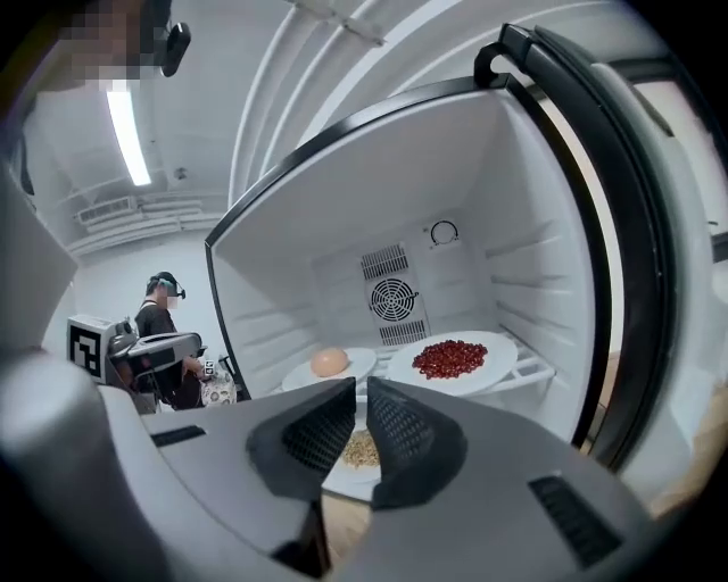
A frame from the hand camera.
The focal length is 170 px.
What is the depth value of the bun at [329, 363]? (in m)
0.239 meters
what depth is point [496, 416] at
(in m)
0.052 meters
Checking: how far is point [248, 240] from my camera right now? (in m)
0.208 meters
